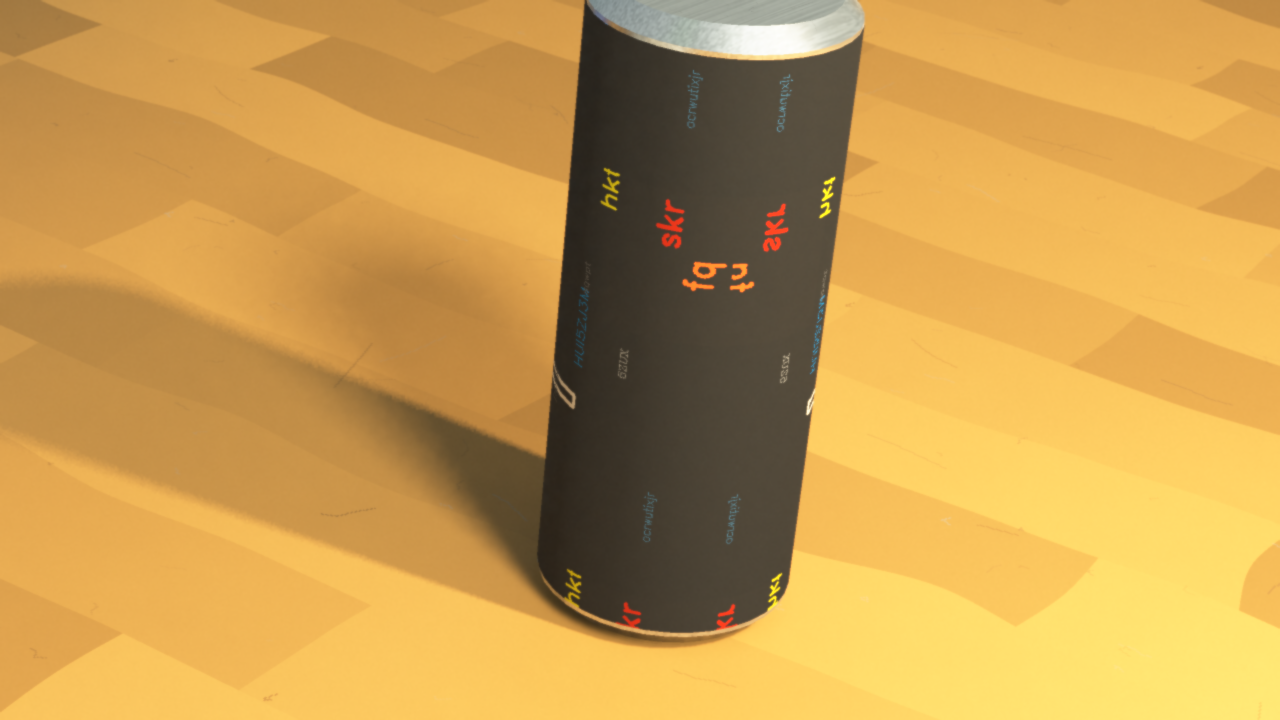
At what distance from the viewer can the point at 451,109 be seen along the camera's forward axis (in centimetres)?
79.8

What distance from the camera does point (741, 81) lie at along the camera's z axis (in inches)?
19.74

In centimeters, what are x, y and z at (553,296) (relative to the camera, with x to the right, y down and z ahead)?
(-2.2, -1.6, 69.7)

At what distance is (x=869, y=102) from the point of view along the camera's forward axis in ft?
2.728

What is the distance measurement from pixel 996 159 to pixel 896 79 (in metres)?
0.061

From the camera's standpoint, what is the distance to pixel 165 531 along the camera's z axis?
58.3 centimetres

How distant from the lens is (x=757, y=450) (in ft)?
1.778

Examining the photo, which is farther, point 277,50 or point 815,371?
point 277,50

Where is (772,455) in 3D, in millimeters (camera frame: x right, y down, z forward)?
(26, 19, 545)

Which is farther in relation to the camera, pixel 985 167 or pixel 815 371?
pixel 985 167

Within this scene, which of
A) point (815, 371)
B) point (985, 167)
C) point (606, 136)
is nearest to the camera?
point (606, 136)

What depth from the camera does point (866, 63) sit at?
0.860 m

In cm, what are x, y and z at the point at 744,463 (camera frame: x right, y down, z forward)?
(2.1, 2.0, 54.2)

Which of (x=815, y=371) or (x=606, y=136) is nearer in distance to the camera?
(x=606, y=136)

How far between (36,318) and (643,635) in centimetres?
19.0

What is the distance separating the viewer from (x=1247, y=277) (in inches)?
29.33

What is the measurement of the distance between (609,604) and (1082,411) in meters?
0.163

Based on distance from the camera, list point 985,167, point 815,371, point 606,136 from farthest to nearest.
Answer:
point 985,167
point 815,371
point 606,136

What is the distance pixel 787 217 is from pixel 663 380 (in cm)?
4.0

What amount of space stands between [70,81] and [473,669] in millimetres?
309

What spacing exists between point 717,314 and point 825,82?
4.9 cm

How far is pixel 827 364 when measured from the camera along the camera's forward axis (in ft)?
2.224

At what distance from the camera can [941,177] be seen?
0.786 meters
